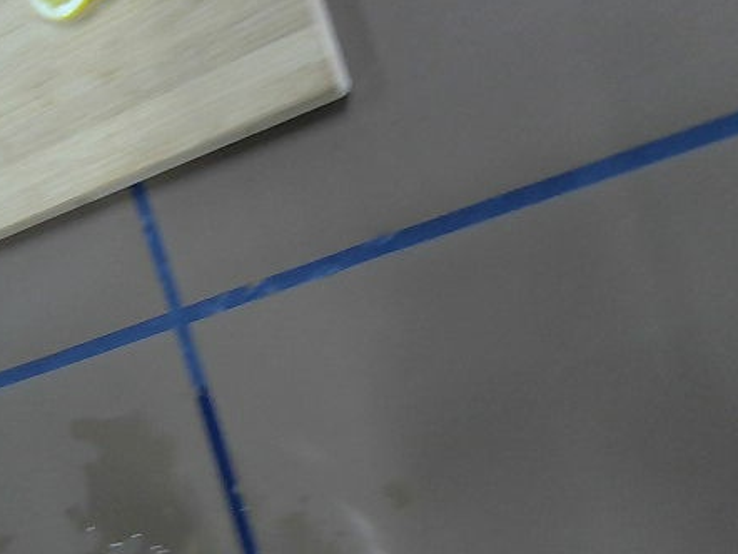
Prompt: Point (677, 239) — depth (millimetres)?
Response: 359

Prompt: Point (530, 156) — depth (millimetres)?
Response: 379

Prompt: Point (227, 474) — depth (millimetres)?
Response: 434

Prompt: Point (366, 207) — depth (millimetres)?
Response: 406

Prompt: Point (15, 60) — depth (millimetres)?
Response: 456

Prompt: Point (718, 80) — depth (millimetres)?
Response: 353

